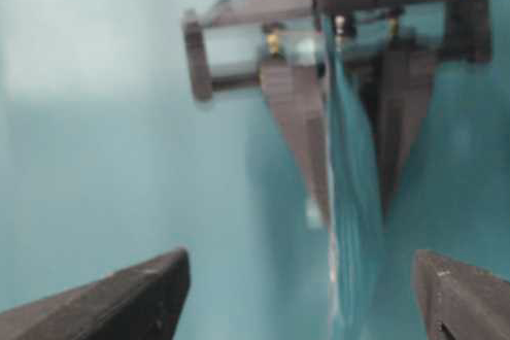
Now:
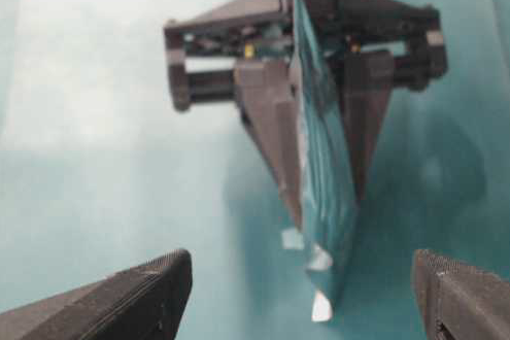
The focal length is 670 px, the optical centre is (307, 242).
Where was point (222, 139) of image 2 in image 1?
[242, 100]
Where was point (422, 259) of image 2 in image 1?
on the gripper
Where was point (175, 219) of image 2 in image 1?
[197, 192]
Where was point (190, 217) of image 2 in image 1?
[212, 190]
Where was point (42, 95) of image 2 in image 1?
[45, 41]
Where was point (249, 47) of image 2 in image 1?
[277, 41]
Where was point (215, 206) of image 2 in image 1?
[238, 178]
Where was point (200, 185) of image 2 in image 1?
[221, 154]
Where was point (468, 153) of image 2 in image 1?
[503, 123]
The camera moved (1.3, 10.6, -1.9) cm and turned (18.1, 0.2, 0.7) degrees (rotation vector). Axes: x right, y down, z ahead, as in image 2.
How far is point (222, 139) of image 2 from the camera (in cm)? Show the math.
In image 1: (242, 100)
Lens distortion: small
Corrected for the turn = (242, 100) rotated by (-18.1, -0.2, -0.7) degrees = (240, 315)
Parallax in y = 315 − 139 = 176 px
Pixels from centre = 315 − 242 = 73 px
Depth = (focal length × move down − pixels from centre × move ahead) / parallax = (670 × 10.6 − 73 × (-1.9)) / 176 = (7102 − (-138.7)) / 176 = 7240.7 / 176 = 41.1 cm
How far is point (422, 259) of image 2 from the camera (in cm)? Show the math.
In image 1: it moves with the camera, so can't triangulate
Depth ≈ 14.1 cm
